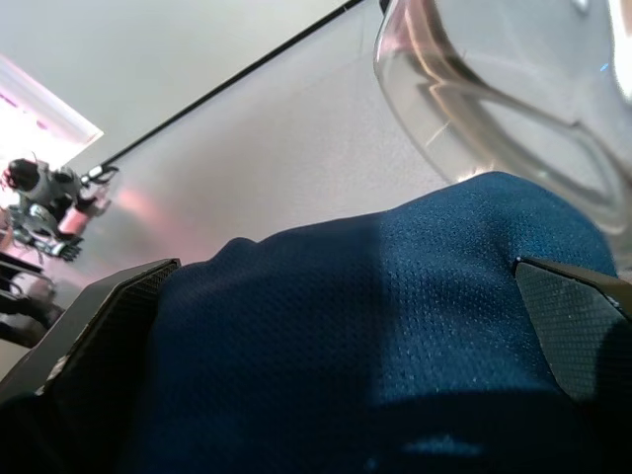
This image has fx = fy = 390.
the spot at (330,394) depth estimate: 67 mm
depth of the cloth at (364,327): 73 mm
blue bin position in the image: not in frame
